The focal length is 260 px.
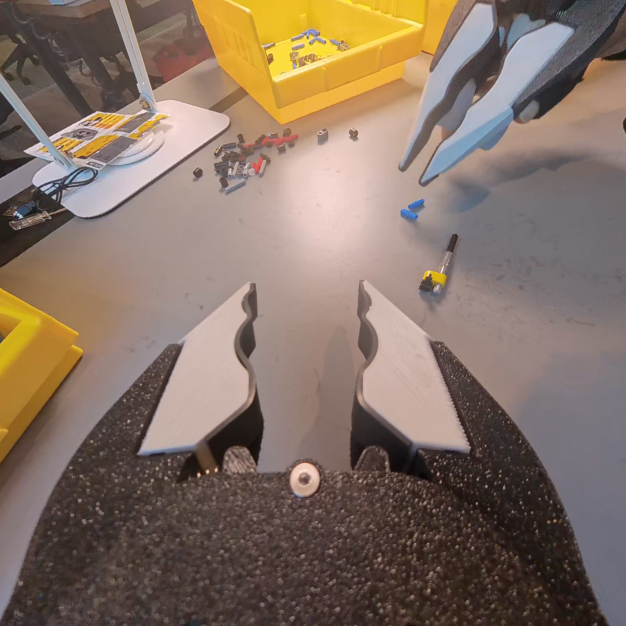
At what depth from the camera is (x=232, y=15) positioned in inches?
11.20

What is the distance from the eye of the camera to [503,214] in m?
0.224

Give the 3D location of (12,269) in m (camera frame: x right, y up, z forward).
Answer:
(-0.293, 0.042, 0.257)

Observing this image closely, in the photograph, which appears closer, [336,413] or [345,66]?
[336,413]

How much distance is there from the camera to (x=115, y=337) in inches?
8.11

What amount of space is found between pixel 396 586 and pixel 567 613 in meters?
0.027

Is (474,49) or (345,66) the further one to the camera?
(345,66)

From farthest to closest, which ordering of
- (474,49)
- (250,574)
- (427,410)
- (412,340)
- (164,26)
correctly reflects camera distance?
(164,26) → (474,49) → (412,340) → (427,410) → (250,574)

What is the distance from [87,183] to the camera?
30.8 cm

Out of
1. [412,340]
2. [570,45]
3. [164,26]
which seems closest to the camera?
[412,340]

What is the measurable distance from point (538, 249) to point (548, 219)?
0.036 metres

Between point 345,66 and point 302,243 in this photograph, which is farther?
point 345,66

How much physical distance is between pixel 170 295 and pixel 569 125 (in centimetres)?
42.6

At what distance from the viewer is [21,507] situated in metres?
0.154

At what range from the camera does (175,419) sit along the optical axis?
0.067m

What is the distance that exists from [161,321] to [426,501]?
0.215 metres

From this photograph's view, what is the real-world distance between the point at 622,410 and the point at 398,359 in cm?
15.8

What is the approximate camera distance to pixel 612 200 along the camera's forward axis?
21.8 cm

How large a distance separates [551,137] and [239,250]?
330mm

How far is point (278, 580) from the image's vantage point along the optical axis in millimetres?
40

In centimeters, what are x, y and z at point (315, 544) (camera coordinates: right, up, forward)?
(0.0, -3.8, 4.4)

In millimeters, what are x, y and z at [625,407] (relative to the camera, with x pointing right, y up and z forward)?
(171, -52, 145)

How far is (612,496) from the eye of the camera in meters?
0.128
